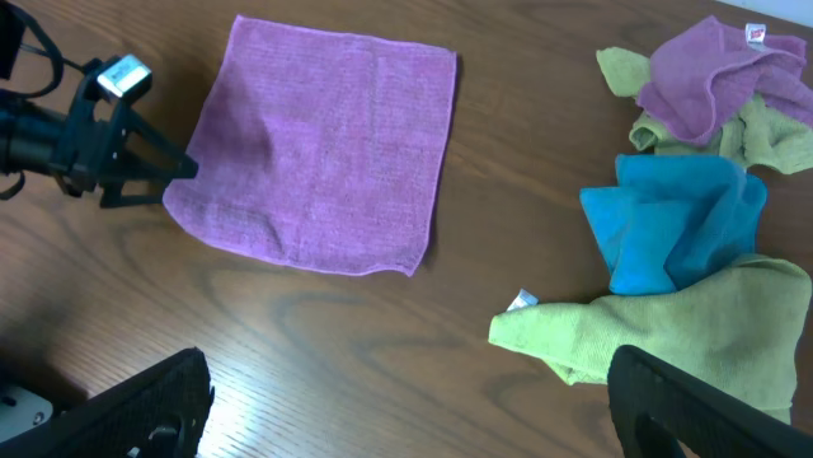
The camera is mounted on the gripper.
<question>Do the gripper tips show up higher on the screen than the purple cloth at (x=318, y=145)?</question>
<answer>No</answer>
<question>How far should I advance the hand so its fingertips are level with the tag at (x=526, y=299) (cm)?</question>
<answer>29.0 centimetres</answer>
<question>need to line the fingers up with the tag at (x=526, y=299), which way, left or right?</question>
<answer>Right</answer>
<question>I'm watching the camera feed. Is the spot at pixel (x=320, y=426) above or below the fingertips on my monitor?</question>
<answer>Below</answer>
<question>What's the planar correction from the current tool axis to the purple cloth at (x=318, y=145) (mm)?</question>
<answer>102 millimetres left and 43 millimetres down</answer>
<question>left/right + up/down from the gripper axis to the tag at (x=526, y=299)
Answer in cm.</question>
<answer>12.8 centimetres right and 17.7 centimetres down</answer>
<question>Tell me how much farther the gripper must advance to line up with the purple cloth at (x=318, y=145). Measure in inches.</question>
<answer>16.1 inches</answer>
